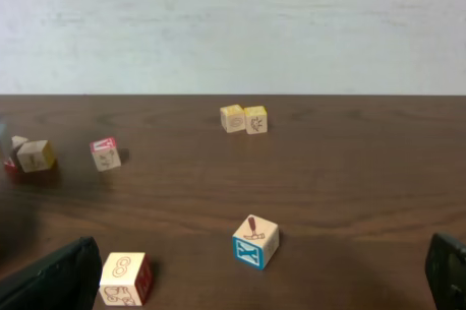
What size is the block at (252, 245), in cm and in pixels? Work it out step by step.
Real size ≈ 4.1 cm
Endpoints: (245, 262), (265, 219)
Size in the image = √((265 − 245)² + (262 − 219)²) = 47 px
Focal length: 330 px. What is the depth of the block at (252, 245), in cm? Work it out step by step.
Distance = focal length × real size ÷ size in the image = 330 × 4.1 ÷ 47 = 28.8 cm
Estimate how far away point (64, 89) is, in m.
0.64
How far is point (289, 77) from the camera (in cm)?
57.6
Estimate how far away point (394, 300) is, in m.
0.26
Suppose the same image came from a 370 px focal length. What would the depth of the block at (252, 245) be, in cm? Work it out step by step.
Distance = focal length × real size ÷ size in the image = 370 × 4.1 ÷ 47 = 32.3 cm
